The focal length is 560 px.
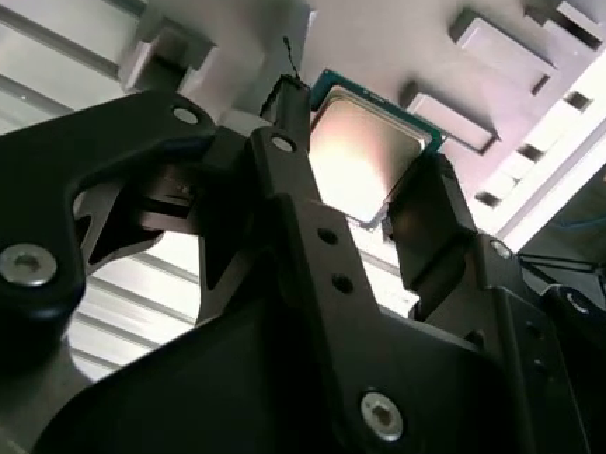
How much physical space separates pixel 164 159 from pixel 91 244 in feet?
0.06

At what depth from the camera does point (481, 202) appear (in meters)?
0.35

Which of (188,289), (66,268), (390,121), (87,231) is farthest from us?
(188,289)

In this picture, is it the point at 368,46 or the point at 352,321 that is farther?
the point at 368,46

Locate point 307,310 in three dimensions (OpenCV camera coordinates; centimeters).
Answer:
(0.1, 1.1, 7.5)

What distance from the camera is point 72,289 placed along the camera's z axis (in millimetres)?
67

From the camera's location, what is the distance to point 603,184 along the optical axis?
1295 millimetres

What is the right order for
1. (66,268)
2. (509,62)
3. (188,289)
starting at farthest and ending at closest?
(188,289) > (509,62) > (66,268)

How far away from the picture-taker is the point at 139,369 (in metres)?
0.07

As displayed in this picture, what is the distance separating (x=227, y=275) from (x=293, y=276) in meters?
0.02

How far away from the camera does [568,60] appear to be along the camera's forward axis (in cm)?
28.5

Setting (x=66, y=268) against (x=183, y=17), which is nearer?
(x=66, y=268)

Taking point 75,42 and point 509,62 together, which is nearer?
point 509,62

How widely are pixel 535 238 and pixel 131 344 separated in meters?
1.21

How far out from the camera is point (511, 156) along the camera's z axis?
0.33 metres

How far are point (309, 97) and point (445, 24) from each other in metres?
0.17

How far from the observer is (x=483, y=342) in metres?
0.10

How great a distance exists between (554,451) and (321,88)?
95mm

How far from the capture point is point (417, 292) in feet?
0.44

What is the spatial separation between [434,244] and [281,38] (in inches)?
7.17

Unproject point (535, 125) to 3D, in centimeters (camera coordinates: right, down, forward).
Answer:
(13.3, -5.8, 31.0)

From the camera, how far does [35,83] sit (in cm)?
31.5

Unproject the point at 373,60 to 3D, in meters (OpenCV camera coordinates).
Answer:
(0.038, -0.090, 0.292)
